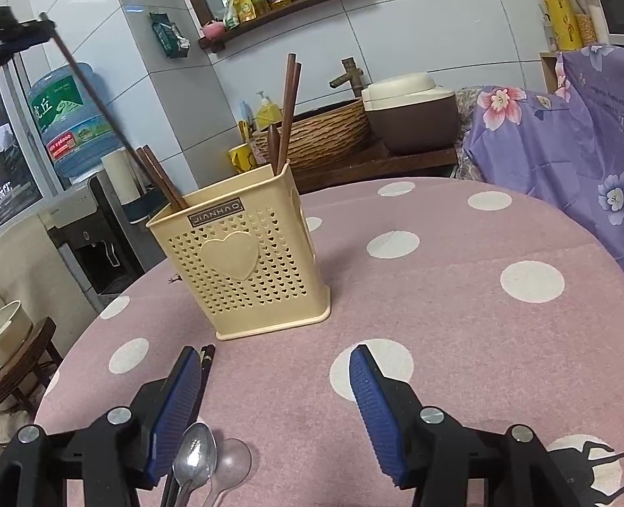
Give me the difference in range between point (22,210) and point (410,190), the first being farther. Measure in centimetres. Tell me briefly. Depth difference is 29.3 cm.
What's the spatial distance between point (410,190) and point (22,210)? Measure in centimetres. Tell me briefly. Straight line: 127.1 cm.
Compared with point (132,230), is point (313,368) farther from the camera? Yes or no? no
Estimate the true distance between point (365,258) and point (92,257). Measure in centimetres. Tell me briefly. Close to 103.0 cm.
